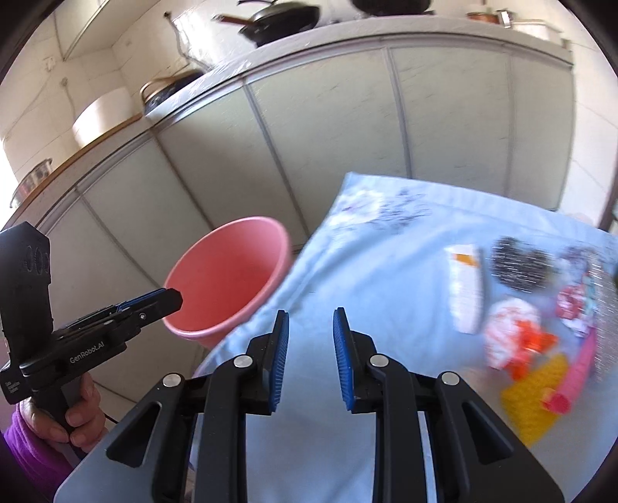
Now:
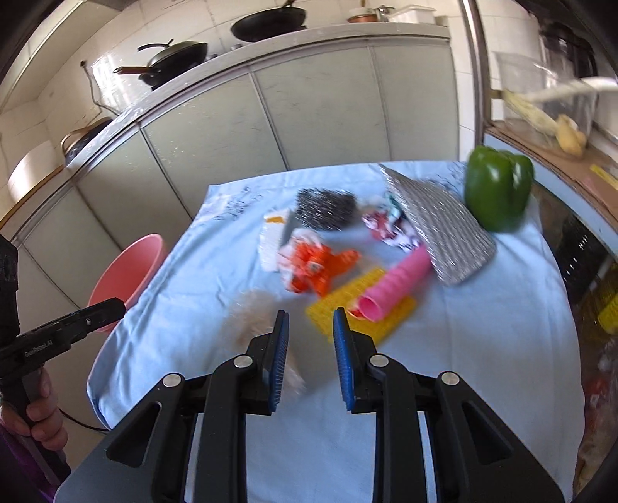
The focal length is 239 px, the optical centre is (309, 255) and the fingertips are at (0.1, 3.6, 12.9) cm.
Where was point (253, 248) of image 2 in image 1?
[431, 287]
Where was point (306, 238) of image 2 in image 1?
[532, 318]
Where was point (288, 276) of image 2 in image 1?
[502, 356]
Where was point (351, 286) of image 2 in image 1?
[541, 371]
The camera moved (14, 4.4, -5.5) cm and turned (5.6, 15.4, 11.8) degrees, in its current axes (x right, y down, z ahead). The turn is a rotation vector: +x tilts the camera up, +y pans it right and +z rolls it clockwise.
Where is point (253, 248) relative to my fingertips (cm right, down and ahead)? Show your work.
Match in image 1: (431, 287)
Lens distortion: too large to triangulate
Estimated depth ≈ 29.3 cm
Right of the camera ≈ -7.1 cm
Down from the camera ≈ -1.0 cm
Offset = (right, down, depth) − fingertips = (-7.1, -1.0, 29.3) − (0.1, 3.6, 12.9) = (-7.2, -4.6, 16.4) cm
Between the fingers? no
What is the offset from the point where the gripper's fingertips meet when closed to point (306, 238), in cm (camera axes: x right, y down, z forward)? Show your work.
Match in image 1: (532, 318)
Lens distortion: too large to triangulate
Estimated depth ≈ 21.1 cm
Right of the camera = (x − centre x) × depth / focal length = (306 − 309) × 21.1 / 239 = -0.3 cm
Down from the camera = (y − centre y) × depth / focal length = (238 − 255) × 21.1 / 239 = -1.5 cm
Offset = (right, down, depth) − fingertips = (-0.3, -1.5, 21.1) − (0.1, 3.6, 12.9) = (-0.4, -5.1, 8.2) cm
Between the fingers? no
